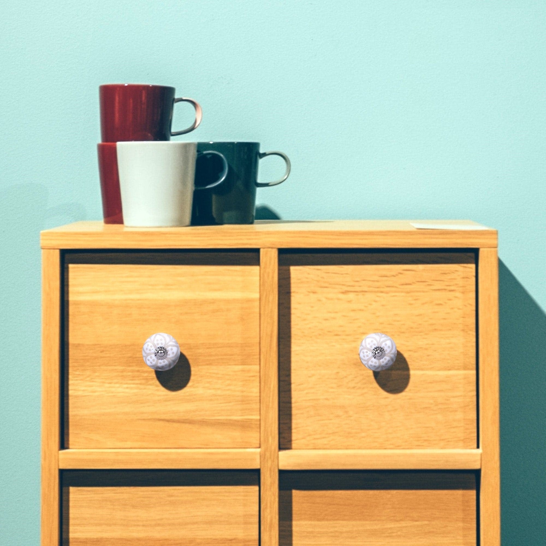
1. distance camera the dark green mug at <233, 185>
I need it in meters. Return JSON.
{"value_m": 1.25}
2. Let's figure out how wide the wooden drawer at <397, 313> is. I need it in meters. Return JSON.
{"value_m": 0.23}
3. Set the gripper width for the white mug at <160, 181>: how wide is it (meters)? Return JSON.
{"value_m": 0.12}
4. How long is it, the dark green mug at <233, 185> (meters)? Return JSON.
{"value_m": 0.11}
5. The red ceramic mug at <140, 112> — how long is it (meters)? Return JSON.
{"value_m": 0.11}
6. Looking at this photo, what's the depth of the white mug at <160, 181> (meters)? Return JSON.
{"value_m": 1.18}
